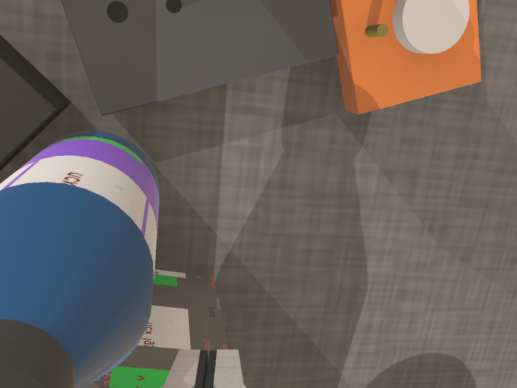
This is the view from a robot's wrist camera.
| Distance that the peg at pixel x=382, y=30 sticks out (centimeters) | 1.2 |
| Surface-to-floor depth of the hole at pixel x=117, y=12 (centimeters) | 1.5 |
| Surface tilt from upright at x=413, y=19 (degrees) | 90 |
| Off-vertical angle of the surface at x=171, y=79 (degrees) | 90 |
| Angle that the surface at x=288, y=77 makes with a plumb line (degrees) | 90 |
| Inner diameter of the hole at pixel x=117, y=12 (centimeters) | 0.8 |
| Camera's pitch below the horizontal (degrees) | 69 |
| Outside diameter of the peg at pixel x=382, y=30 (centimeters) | 0.5 |
